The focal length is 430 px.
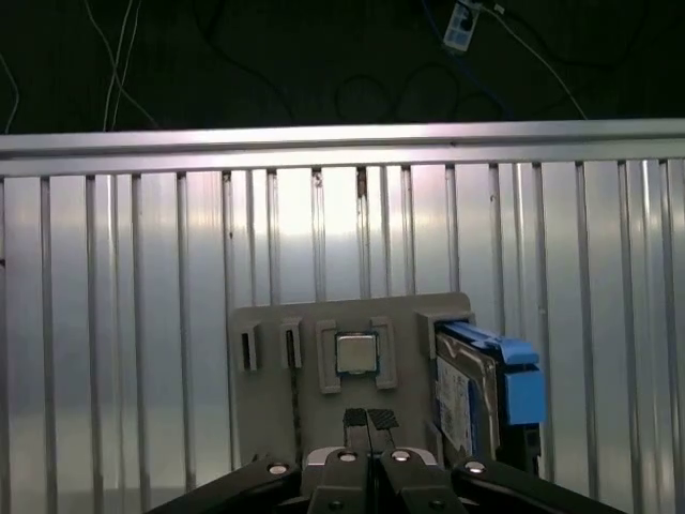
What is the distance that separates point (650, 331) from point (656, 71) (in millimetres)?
1260

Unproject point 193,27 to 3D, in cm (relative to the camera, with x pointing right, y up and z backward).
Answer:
(-42.2, 67.5, -120.0)

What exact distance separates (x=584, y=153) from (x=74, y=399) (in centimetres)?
50.3

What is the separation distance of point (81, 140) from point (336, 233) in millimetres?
239

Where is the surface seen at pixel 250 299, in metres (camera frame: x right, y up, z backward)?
(-0.079, -0.032, -0.373)

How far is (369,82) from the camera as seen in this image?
3.979ft

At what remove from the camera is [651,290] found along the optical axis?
0.384 metres

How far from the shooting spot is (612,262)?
1.253 ft

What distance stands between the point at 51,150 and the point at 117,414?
0.239 metres

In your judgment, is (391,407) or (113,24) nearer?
(391,407)

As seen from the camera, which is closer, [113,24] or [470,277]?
[470,277]

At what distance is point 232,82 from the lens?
1202 millimetres

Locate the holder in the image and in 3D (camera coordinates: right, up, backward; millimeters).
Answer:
[311, 402], at (-25, -119, -362)

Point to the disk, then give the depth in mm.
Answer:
(470, 391), 259 mm

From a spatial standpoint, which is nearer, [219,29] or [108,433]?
[108,433]

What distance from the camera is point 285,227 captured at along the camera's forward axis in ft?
1.229

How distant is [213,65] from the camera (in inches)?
47.30

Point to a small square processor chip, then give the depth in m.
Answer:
(355, 354), 0.352 m

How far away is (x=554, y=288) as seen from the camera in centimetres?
38.0

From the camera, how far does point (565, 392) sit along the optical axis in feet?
1.237
